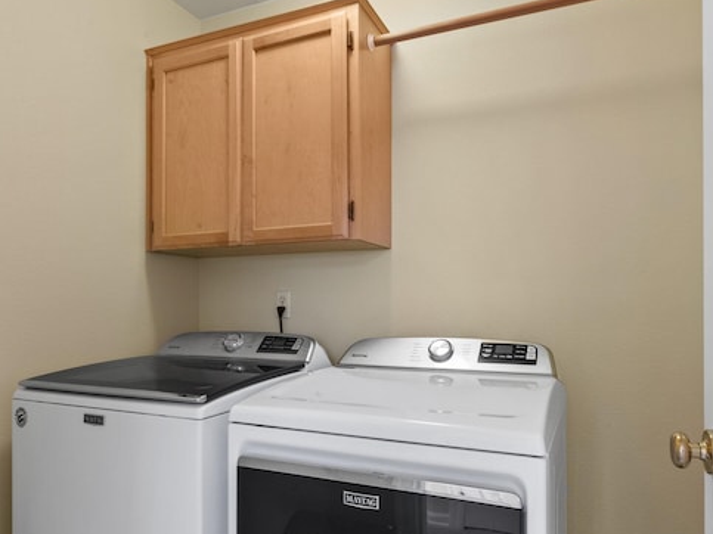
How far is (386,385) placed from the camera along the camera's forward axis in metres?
1.35

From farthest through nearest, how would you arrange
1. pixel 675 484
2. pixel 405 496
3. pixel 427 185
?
pixel 427 185 → pixel 675 484 → pixel 405 496

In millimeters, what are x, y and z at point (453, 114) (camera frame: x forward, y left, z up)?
(1861, -360, 558)

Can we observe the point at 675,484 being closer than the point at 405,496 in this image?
No

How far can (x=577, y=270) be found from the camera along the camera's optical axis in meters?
1.65

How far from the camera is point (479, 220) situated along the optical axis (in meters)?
1.80

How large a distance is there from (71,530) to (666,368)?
1.79 meters

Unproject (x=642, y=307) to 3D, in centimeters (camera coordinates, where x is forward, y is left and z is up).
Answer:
(157, -92, -13)

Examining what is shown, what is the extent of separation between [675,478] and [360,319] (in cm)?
117

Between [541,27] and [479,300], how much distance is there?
3.16 feet

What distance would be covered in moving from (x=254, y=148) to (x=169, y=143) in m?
0.42

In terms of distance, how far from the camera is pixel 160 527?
1.19 metres

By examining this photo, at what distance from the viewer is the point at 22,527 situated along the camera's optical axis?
1.38 meters

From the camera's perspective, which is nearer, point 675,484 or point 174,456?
point 174,456

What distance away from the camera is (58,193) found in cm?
171

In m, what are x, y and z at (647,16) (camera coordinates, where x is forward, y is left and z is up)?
(1.62, -0.93, 0.80)

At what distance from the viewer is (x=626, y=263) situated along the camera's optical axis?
1.59m

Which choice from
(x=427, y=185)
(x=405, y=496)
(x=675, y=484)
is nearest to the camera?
(x=405, y=496)

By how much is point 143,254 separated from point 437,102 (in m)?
1.31

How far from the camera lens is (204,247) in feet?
6.35

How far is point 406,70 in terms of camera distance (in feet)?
6.37

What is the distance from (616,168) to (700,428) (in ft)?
2.80

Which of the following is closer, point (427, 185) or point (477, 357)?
point (477, 357)
